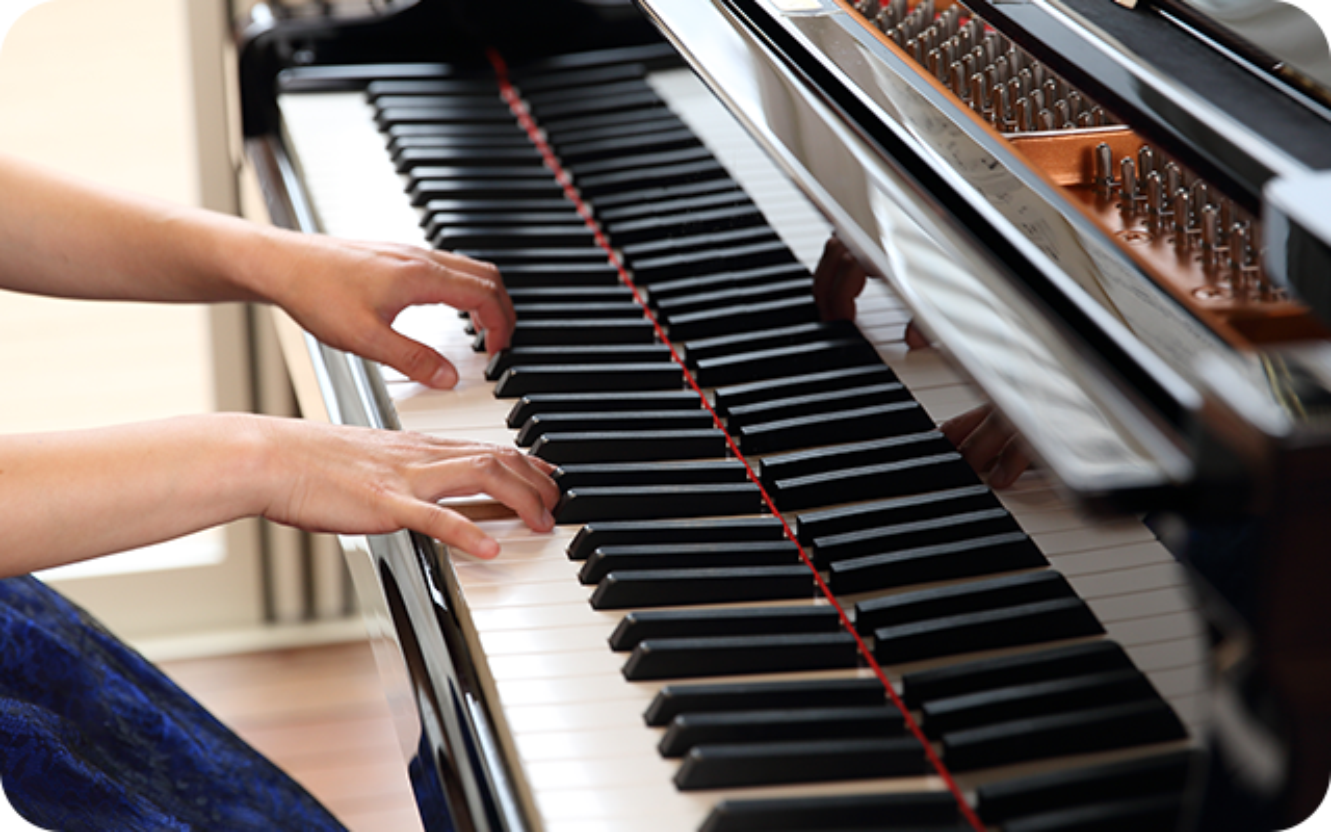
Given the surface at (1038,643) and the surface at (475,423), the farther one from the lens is the surface at (475,423).
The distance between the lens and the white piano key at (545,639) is 33.1in.
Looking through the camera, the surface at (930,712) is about 30.4in away.
